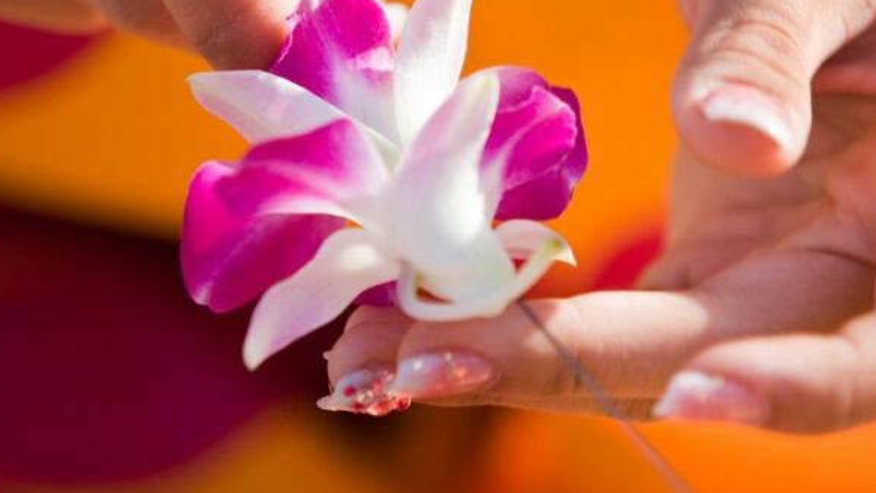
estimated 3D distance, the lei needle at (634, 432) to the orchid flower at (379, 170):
58 millimetres
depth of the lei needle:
357 millimetres
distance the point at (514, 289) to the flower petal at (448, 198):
16 millimetres
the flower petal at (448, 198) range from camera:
333 millimetres
